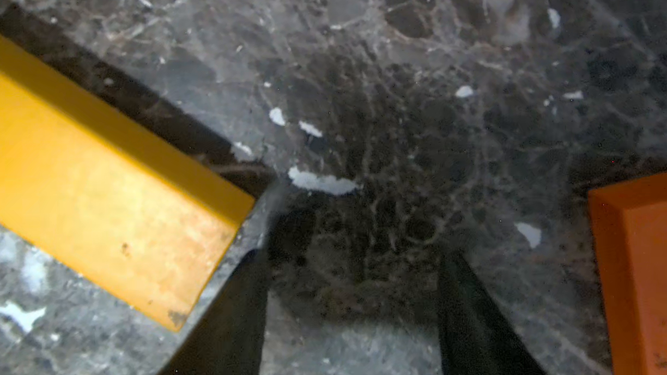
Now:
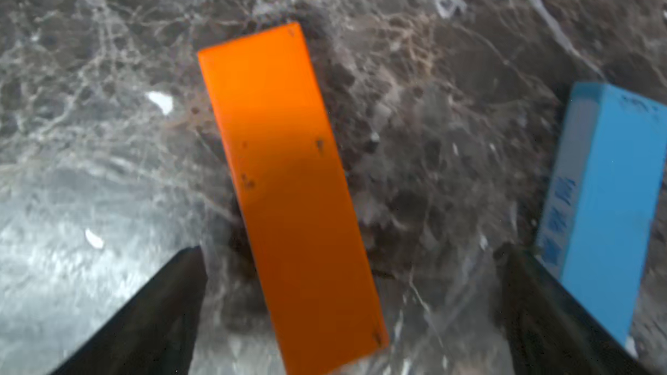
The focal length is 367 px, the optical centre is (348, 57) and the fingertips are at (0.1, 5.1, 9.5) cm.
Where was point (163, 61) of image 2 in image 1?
[535, 191]
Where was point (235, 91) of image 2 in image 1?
[657, 260]
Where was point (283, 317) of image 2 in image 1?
out of view
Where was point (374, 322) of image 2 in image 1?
out of view
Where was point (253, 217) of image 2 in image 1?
out of view
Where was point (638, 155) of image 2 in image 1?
out of view
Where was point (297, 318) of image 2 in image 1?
out of view
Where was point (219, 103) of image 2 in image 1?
[640, 272]
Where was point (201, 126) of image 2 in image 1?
[567, 264]
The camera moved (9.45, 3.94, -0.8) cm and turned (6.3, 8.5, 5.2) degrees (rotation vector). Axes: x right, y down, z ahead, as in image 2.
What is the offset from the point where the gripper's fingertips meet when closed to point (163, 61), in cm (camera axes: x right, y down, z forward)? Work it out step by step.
In image 1: (535, 191)
Lens distortion: small
With the camera's turn undone = (535, 191) rotated by (-6.3, -8.5, -5.2) degrees = (490, 213)
Disparity in x = 490 - 163 = 327 px
Pixels from centre = 490 - 348 = 142 px
Depth = (focal length * move right - pixels from centre * move ahead) / disparity = (367 * 9.45 - 142 * (-0.8)) / 327 = (3468.15 - (-113.6)) / 327 = 3581.75 / 327 = 11.0 cm
Right of the camera = (x - centre x) * depth / focal length = (163 - 348) * 11.0 / 367 = -5.5 cm
Down from the camera = (y - centre y) * depth / focal length = (61 - 57) * 11.0 / 367 = 0.1 cm
Offset = (right, down, depth) - fingertips = (-5.5, 0.1, 11.0) - (0.1, 5.1, 9.5) = (-5.6, -5.0, 1.5) cm
Between the fingers? no
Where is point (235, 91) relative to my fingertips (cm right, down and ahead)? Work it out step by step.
In image 1: (657, 260)
Lens distortion: small
With the camera's turn undone = (657, 260) rotated by (-6.3, -8.5, -5.2) degrees = (606, 264)
Disparity in x = 606 - 235 = 371 px
Pixels from centre = 606 - 348 = 258 px
Depth = (focal length * move right - pixels from centre * move ahead) / disparity = (367 * 9.45 - 258 * (-0.8)) / 371 = (3468.15 - (-206.4)) / 371 = 3674.55 / 371 = 9.9 cm
Right of the camera = (x - centre x) * depth / focal length = (235 - 348) * 9.9 / 367 = -3.0 cm
Down from the camera = (y - centre y) * depth / focal length = (91 - 57) * 9.9 / 367 = 0.9 cm
Offset = (right, down, depth) - fingertips = (-3.0, 0.9, 9.9) - (0.1, 5.1, 9.5) = (-3.1, -4.2, 0.4) cm
Between the fingers? no
